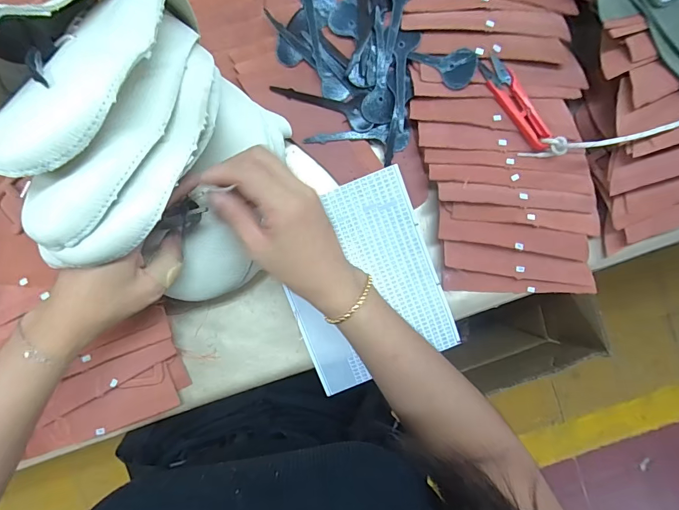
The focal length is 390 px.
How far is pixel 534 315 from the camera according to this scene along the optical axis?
33.14 inches

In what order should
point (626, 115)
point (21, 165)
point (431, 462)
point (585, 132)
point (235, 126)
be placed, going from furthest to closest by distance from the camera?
point (585, 132) → point (626, 115) → point (235, 126) → point (431, 462) → point (21, 165)

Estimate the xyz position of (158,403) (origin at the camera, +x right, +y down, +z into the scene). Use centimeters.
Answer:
(-18.5, 15.2, 38.5)

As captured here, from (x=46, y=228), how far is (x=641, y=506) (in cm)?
166.0

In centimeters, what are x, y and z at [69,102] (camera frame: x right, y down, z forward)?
(-15.1, -8.5, 21.2)

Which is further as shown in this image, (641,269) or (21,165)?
(641,269)

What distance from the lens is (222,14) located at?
0.378 m

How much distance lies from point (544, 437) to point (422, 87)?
1171 mm

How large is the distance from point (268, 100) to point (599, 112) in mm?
336

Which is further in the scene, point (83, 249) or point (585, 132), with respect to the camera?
point (585, 132)

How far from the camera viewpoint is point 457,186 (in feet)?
1.288

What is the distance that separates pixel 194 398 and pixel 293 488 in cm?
21.5

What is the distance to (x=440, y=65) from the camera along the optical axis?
1.283ft

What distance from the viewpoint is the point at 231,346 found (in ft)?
1.325

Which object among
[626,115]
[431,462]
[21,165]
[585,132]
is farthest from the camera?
[585,132]

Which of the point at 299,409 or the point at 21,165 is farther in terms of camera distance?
the point at 299,409

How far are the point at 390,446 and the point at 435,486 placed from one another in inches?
1.62

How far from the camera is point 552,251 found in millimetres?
421

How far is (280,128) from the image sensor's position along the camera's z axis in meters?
0.369

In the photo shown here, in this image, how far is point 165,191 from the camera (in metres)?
0.256

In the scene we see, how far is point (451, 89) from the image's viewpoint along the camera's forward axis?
392mm

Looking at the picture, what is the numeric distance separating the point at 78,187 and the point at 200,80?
4.38 inches

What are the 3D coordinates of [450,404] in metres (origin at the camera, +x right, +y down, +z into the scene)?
(0.089, 0.121, 0.321)
